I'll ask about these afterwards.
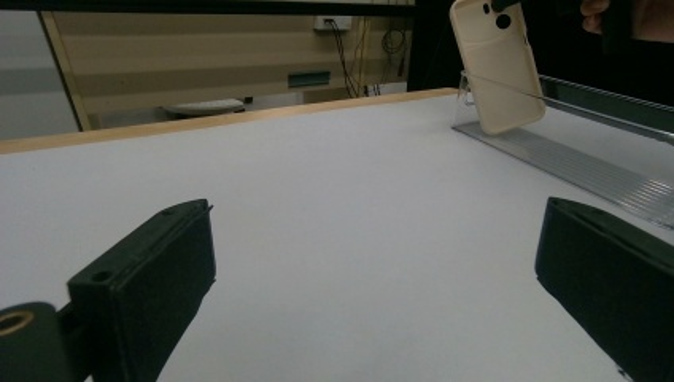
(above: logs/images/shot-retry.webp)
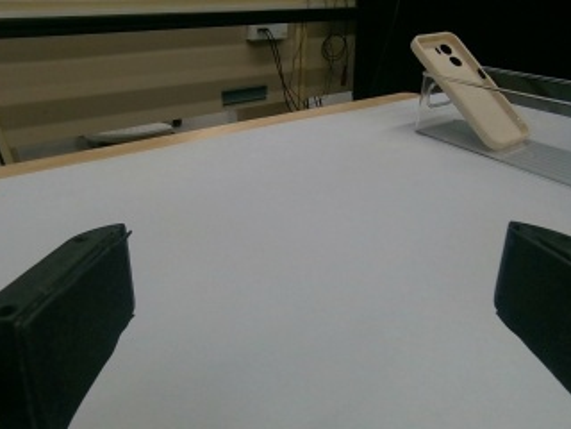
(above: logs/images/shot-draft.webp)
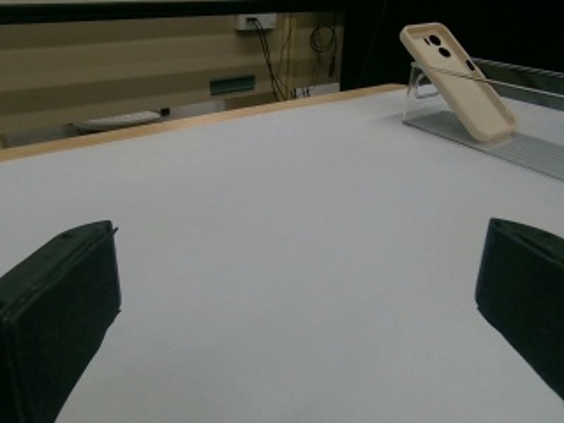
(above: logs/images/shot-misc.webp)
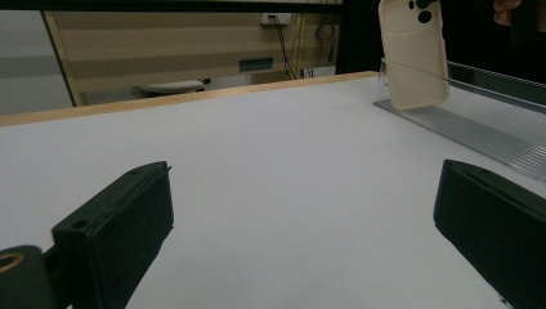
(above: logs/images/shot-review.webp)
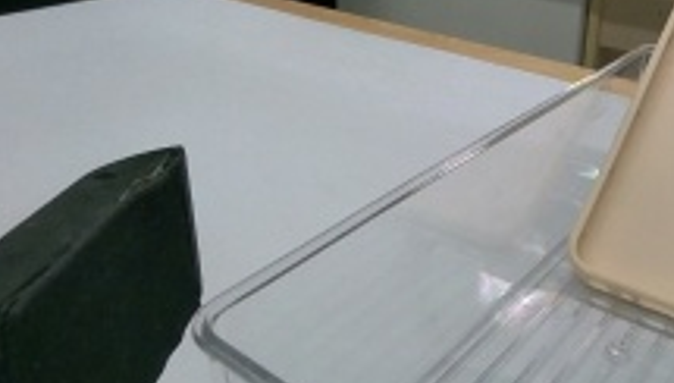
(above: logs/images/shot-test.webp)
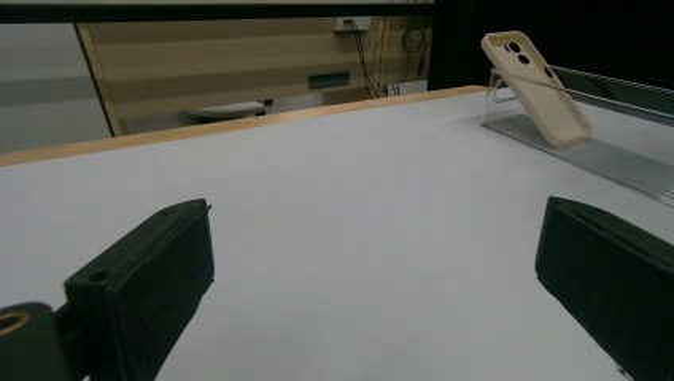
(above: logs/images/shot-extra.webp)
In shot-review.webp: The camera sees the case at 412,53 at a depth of 43.6 cm.
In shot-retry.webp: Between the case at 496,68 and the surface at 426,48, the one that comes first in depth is the case at 496,68.
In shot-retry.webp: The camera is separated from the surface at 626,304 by 6.9 cm.
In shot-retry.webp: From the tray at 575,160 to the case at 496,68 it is 15.3 cm.
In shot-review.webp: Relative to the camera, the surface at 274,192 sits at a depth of 25.2 cm.
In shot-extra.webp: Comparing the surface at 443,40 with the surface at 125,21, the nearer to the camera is the surface at 125,21.
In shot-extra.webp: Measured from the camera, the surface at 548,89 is 43.4 cm away.
